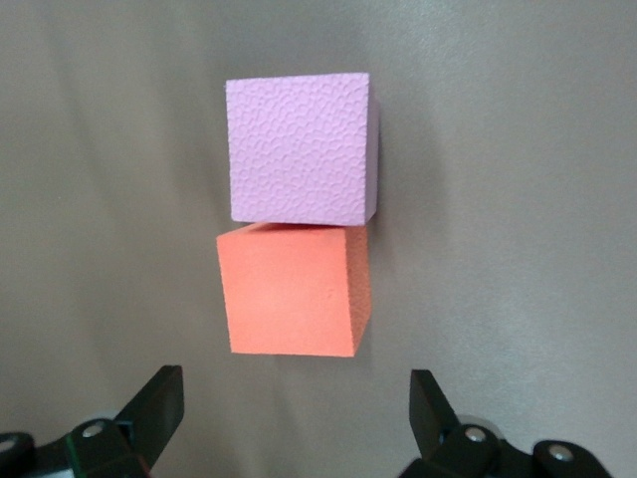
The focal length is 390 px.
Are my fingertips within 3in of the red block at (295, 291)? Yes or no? yes
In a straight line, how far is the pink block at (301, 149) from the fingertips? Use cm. 10.1cm
